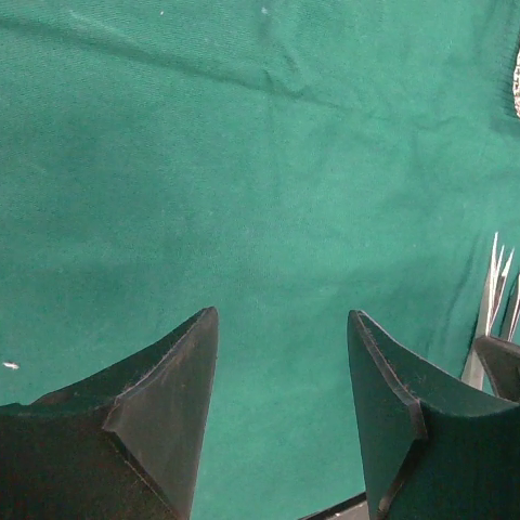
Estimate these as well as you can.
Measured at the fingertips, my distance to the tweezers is 28.0 cm.
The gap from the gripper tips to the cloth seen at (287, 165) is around 10.1 cm.
